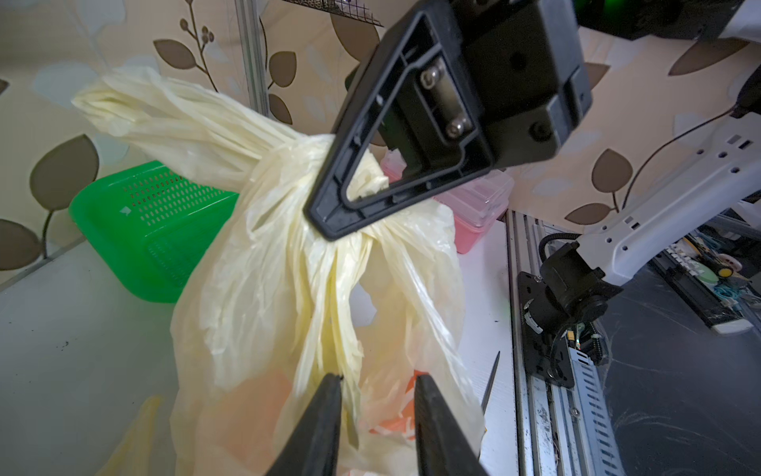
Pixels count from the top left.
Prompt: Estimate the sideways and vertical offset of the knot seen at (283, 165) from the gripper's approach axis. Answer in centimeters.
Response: left 3.4 and up 6.7

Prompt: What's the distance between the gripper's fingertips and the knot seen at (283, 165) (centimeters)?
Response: 8.2

